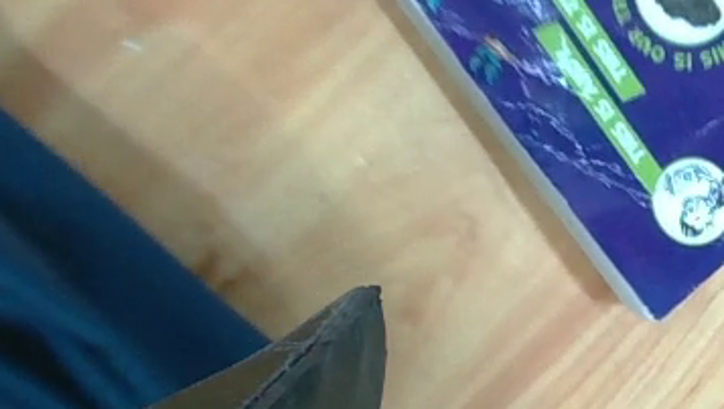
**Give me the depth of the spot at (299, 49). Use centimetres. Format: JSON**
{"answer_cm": 23.7}

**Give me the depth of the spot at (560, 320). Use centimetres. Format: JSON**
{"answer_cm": 24.5}

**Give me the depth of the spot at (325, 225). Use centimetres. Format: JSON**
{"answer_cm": 24.1}

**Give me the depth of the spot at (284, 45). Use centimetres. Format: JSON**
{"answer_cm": 23.7}

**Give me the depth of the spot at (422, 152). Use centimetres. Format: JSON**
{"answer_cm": 24.1}

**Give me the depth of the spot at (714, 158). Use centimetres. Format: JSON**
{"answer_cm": 21.9}

